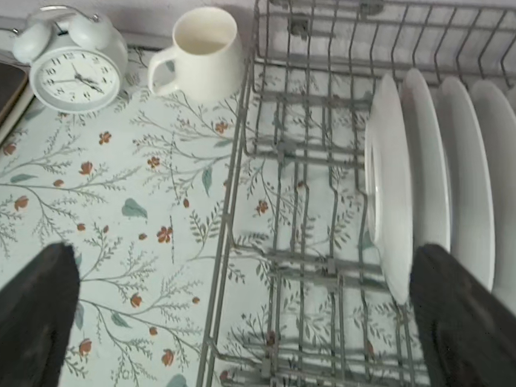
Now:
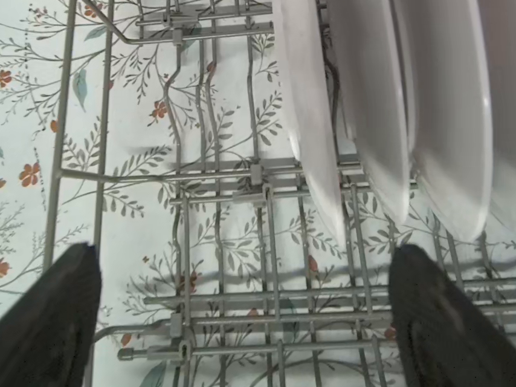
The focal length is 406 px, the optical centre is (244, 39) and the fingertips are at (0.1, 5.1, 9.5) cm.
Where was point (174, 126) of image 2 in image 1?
[272, 220]
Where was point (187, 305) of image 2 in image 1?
[273, 358]
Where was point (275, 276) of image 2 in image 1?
[341, 349]
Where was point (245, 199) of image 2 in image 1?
[323, 282]
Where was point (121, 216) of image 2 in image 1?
[228, 279]
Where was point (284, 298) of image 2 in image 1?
[347, 369]
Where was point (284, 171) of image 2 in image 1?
[351, 270]
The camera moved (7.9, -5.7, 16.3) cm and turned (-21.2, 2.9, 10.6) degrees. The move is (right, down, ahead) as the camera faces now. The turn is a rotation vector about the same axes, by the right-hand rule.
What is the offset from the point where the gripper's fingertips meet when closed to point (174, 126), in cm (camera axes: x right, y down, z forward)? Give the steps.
In image 1: (272, 220)
Lens distortion: small
Without the rotation = (272, 220) rotated by (21.2, -2.9, -10.6) degrees = (267, 54)
Parallax in x = 267 − 174 = 93 px
Pixels from centre = 267 − 244 = 23 px
Depth = (focal length × move right − pixels from centre × move ahead) ÷ parallax = (406 × 7.9 − 23 × 16.3) ÷ 93 = (3207.4 − 374.9) ÷ 93 = 2832.5 ÷ 93 = 30.5 cm
Right of the camera ≈ -5.3 cm
Down from the camera ≈ 6.1 cm
Offset = (right, down, depth) − fingertips = (-5.3, 6.1, 30.5) − (0.1, 5.1, 9.5) = (-5.4, 1.0, 21.0) cm
Would closing now pinch that exact spot? no
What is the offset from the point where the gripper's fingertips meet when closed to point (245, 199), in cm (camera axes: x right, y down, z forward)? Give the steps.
In image 1: (323, 282)
Lens distortion: small, but non-square pixels can throw off triangulation
Estimated depth ≈ 28.3 cm
Right of the camera ≈ 0.1 cm
Down from the camera ≈ 10.4 cm
Offset = (right, down, depth) − fingertips = (0.1, 10.4, 28.3) − (0.1, 5.1, 9.5) = (0.0, 5.3, 18.8) cm
Would closing now pinch that exact spot? no
